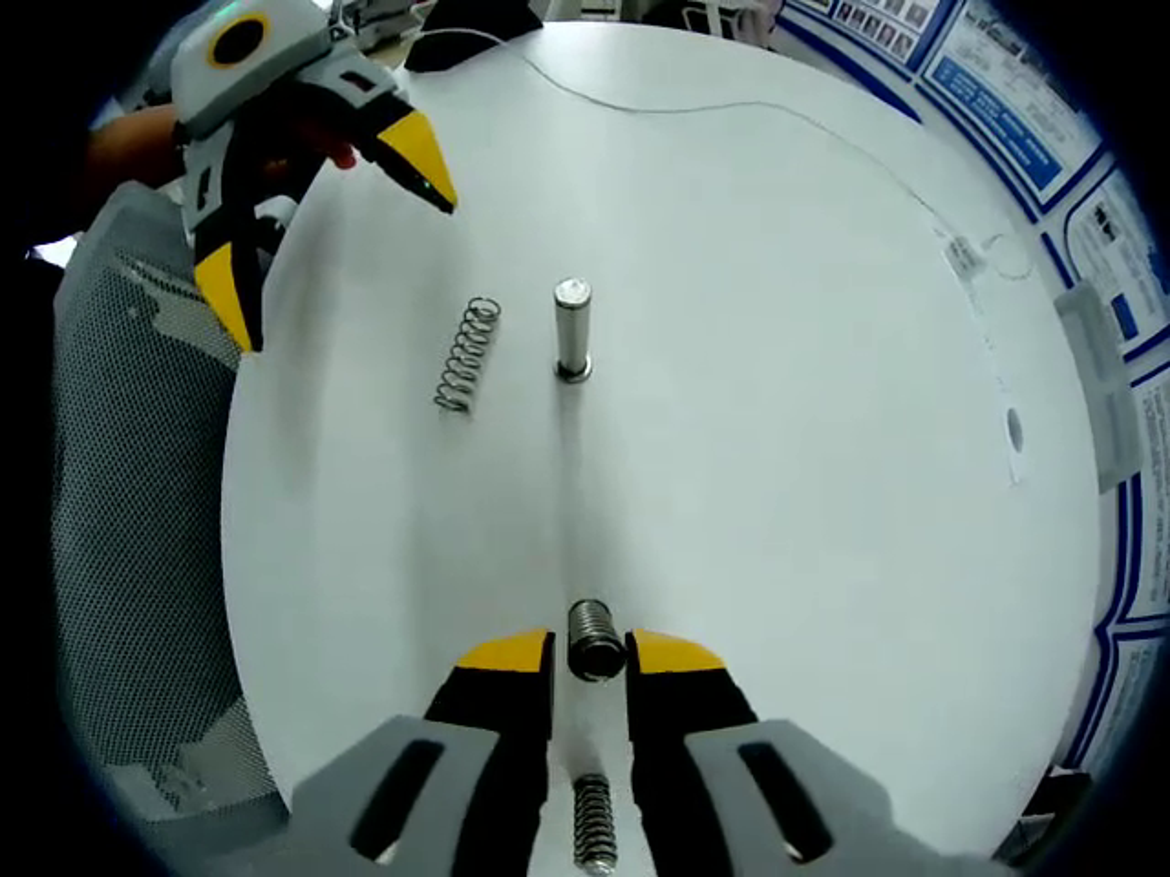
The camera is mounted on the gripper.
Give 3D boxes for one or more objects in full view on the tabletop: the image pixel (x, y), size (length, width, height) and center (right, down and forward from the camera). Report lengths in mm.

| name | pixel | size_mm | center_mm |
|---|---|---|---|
| silver metal pin | [573, 298] | [12, 12, 59] | [-5, -36, 140] |

